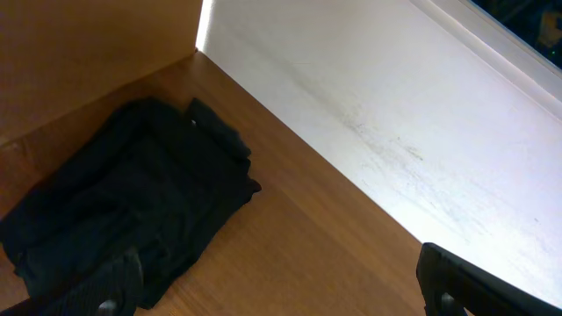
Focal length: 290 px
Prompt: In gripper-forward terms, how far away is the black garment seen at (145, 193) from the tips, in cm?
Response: 28.2cm

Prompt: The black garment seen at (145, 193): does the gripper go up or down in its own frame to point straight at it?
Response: down

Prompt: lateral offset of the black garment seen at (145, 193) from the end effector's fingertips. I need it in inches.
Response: 7.9in to the left

